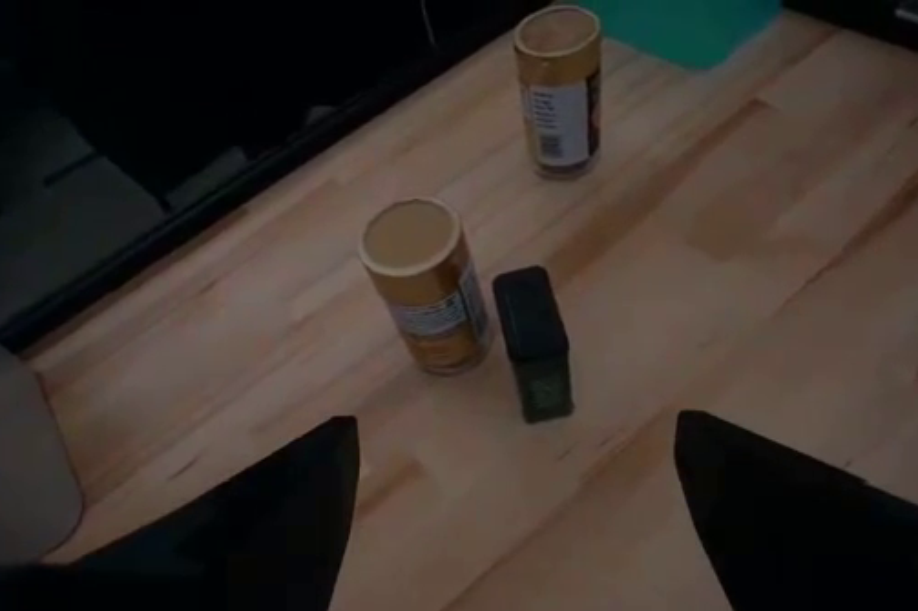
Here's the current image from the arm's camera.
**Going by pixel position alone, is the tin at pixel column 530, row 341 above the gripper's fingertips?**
yes

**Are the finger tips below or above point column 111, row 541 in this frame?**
above

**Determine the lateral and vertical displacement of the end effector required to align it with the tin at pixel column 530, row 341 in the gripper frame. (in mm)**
22 to the right, then 53 down

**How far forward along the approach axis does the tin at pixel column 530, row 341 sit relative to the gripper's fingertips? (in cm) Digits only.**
19

